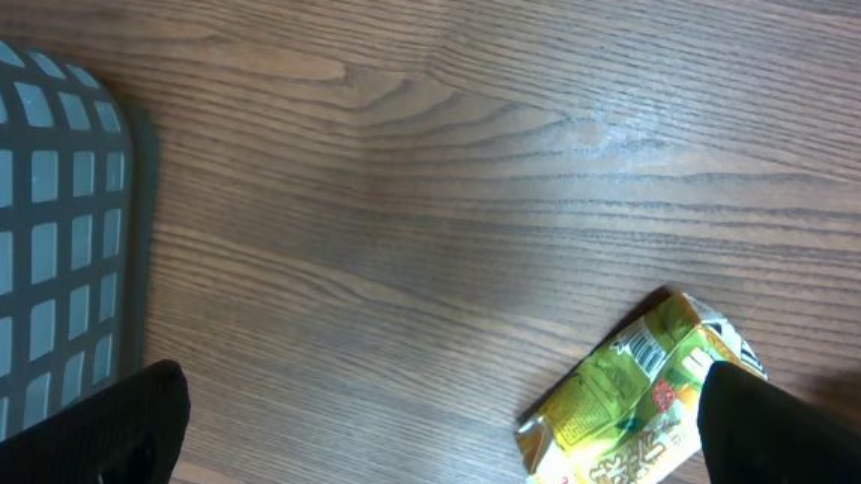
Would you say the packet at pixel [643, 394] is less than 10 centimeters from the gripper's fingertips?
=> No.
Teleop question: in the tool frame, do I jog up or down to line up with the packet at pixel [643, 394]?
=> Down.
